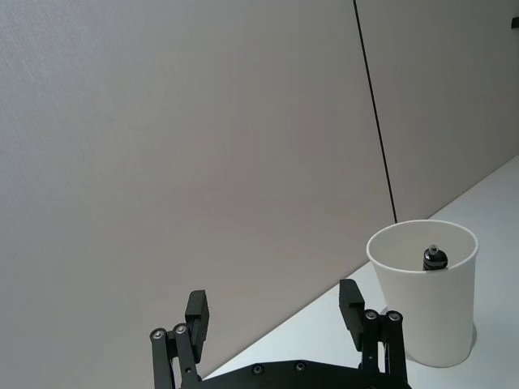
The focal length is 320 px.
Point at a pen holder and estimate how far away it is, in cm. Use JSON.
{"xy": [433, 299], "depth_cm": 25.3}
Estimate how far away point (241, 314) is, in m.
0.369
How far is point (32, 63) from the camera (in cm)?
24.6
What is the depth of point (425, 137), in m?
0.505
